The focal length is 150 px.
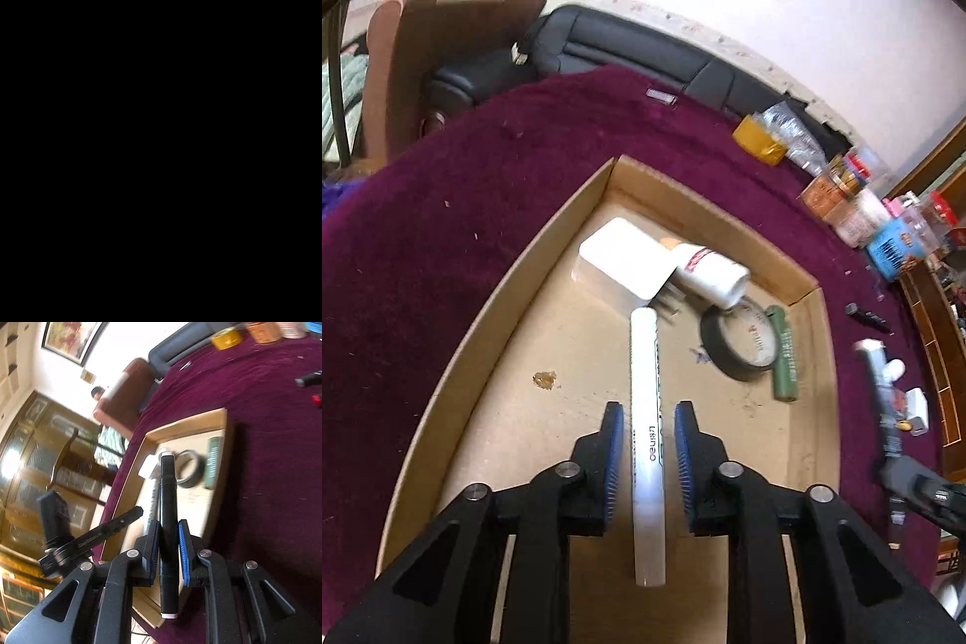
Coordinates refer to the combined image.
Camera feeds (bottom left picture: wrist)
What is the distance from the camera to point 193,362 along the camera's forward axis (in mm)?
428

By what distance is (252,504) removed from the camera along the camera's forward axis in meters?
0.144

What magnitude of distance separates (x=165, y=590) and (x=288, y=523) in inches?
5.02

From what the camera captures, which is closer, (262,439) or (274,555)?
(274,555)

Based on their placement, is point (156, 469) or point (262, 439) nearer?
point (262, 439)

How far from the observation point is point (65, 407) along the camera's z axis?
8.215ft

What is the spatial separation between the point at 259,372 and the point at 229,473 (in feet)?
0.741

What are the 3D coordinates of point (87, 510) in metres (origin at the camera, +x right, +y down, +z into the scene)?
(-1.445, 0.540, 2.721)

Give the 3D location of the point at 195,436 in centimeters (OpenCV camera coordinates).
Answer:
(6.0, -8.3, 25.8)

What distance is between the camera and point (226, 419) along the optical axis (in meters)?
0.170

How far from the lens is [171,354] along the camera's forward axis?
1091mm

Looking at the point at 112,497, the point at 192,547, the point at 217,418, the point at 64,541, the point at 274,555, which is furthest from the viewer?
the point at 112,497

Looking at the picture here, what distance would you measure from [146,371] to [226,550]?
183.6cm

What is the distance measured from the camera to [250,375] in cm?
20.5

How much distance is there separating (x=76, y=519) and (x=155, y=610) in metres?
2.979

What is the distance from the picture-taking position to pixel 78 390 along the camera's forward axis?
210.1cm

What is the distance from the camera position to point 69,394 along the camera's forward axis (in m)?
2.228

